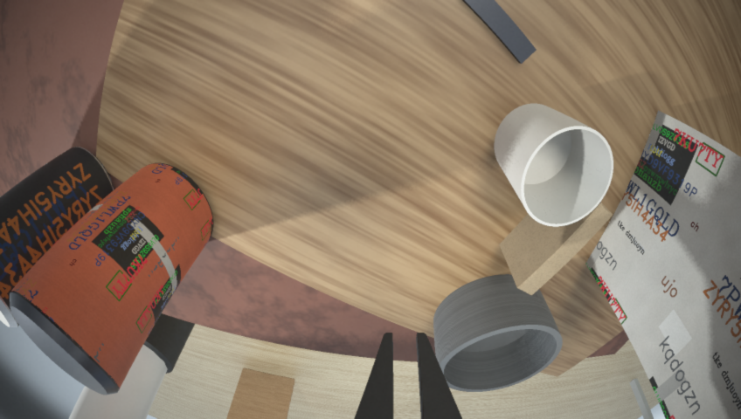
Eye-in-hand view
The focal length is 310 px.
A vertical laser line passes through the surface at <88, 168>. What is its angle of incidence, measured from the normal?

90 degrees

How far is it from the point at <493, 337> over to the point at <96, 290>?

25.2 cm

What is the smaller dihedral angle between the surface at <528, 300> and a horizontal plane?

89 degrees

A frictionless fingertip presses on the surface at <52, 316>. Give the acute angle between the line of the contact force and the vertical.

88 degrees

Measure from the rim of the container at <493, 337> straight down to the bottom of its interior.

3.6 cm

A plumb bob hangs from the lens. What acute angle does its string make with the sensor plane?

58 degrees

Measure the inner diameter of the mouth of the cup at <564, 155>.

4.4 cm

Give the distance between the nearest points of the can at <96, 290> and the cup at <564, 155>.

16.1 cm

